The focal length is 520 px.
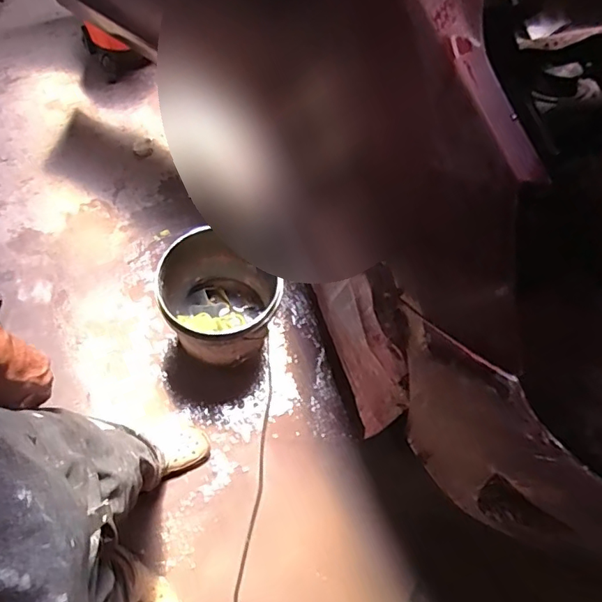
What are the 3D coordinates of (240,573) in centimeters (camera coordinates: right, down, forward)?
(-15.3, 64.5, 122.8)

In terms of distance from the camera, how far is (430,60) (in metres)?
0.803

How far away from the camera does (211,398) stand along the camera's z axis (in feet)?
4.586

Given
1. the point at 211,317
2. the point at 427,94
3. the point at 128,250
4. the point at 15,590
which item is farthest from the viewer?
the point at 128,250

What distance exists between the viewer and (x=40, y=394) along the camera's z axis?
0.612 meters

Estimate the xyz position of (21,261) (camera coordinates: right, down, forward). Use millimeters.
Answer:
(-865, -122, 1463)

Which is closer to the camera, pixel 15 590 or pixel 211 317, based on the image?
pixel 15 590

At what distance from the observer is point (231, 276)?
1.411 m

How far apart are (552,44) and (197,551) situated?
1230mm

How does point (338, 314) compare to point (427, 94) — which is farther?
point (338, 314)

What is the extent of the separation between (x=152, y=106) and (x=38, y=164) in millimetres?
465

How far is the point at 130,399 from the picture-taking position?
136.0 centimetres

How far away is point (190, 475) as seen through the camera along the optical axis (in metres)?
1.290

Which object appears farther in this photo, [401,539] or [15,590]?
[401,539]

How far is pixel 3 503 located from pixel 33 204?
153.4cm

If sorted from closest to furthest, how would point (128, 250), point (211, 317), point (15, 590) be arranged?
point (15, 590)
point (211, 317)
point (128, 250)

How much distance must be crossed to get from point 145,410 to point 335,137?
85.4 centimetres

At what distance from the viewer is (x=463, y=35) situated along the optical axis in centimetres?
73.7

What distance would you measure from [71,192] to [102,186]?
0.350 feet

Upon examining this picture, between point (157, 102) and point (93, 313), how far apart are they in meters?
0.859

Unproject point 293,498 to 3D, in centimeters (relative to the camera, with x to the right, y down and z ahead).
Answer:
(-3.1, 49.4, 131.8)

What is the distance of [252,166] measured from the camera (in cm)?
169.1

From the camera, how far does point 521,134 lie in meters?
0.702
